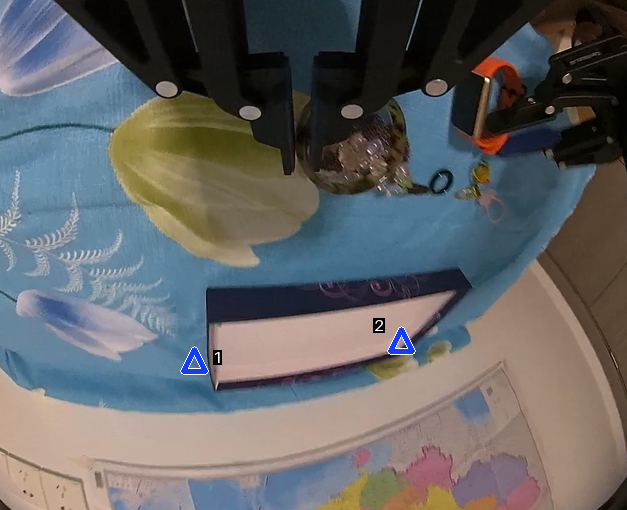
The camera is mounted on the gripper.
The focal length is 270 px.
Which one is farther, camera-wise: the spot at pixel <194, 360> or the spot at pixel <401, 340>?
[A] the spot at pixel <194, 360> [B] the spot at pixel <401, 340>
[B]
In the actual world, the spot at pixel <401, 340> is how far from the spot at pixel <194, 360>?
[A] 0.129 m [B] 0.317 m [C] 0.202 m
[B]
